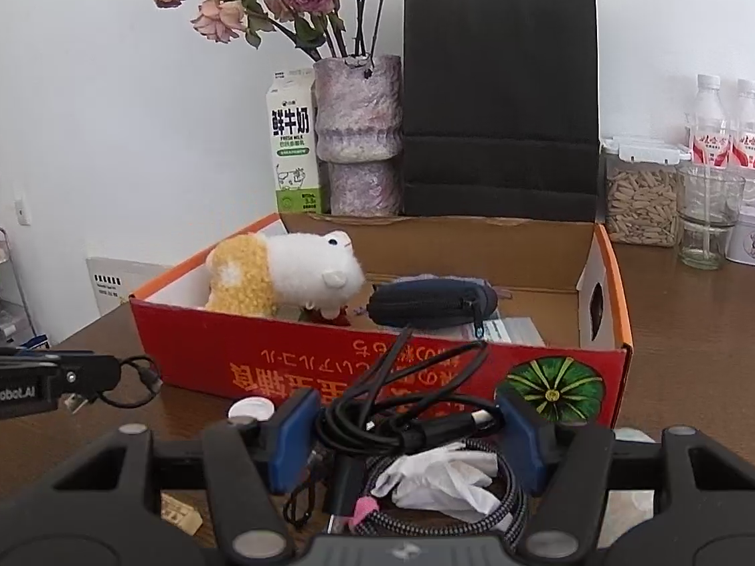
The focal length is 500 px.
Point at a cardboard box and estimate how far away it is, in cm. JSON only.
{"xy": [557, 272], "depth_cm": 45.7}
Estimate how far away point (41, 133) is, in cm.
108.1
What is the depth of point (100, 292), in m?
1.197
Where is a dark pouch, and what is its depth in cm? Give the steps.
Pixel: (427, 303)
Endpoints: (370, 298), (496, 309)
Apparent size = √((496 - 370)² + (309 - 298)²) = 126 px
Actual size ≈ 7.9 cm
Distance = focal length × actual size / apparent size = 500 × 7.9 / 126 = 31.3 cm
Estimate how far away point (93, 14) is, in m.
0.876
